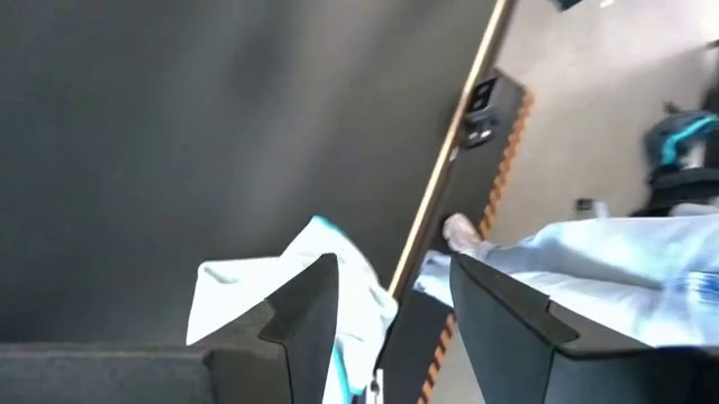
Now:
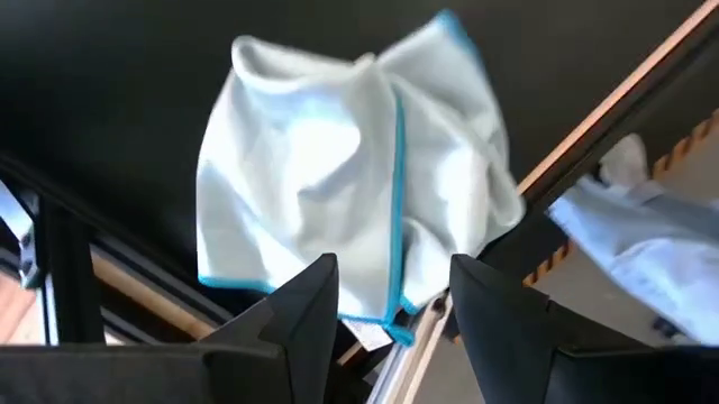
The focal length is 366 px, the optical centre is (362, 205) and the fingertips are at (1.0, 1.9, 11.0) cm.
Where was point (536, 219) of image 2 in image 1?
[409, 296]
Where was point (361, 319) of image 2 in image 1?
out of view
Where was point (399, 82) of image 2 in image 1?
[303, 258]
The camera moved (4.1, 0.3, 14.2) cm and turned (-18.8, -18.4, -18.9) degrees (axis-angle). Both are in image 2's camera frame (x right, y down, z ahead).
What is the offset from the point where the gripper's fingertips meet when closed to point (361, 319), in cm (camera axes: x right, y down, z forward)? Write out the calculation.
Same point in image 1: out of view, so can't triangulate
Depth: about 23.1 cm
Right of the camera = (x - centre x) * depth / focal length = (361 - 362) * 23.1 / 366 = -0.1 cm
Down from the camera = (y - centre y) * depth / focal length = (319 - 205) * 23.1 / 366 = 7.2 cm
From the fingertips = (right, down, depth) - fingertips = (-0.1, 7.2, 23.1) - (1.0, 1.9, 11.0) = (-1.1, 5.3, 12.1) cm
Is that point where the fingertips would close? no
